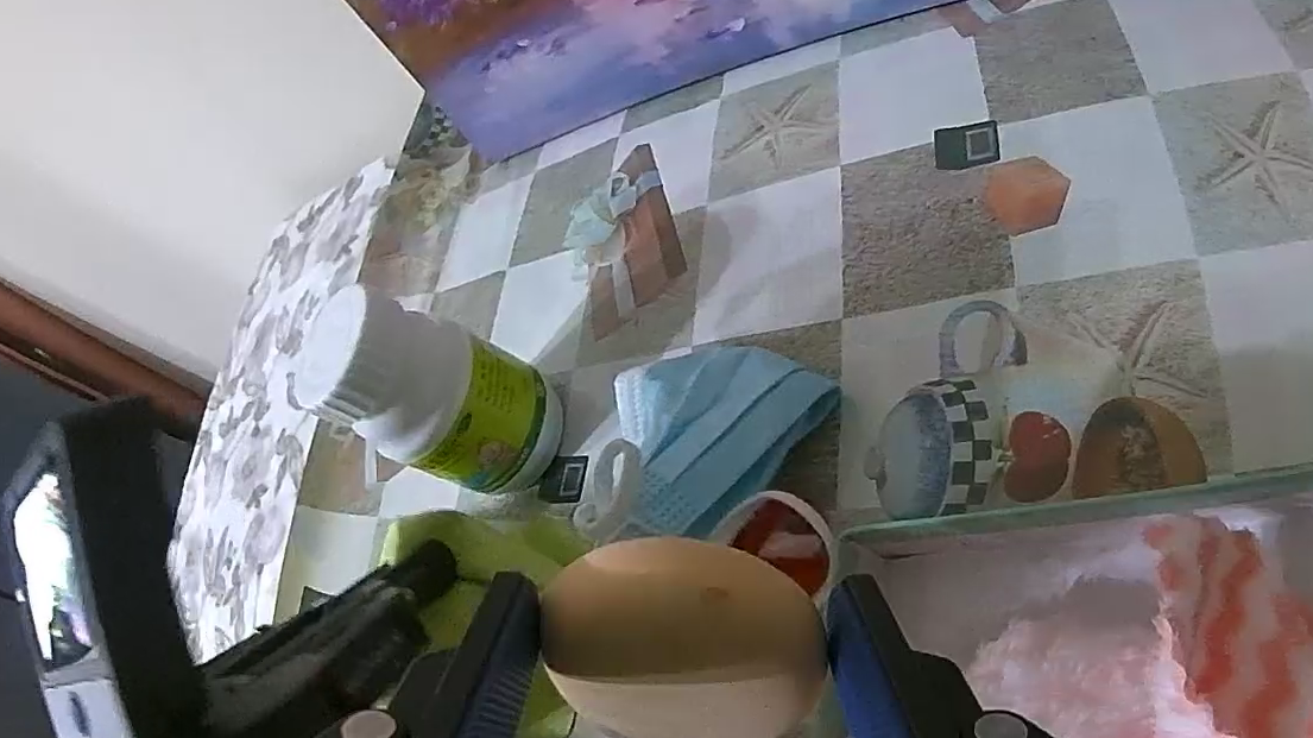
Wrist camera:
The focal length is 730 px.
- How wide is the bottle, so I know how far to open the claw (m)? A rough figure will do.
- 0.05 m
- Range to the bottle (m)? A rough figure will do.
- 0.25 m
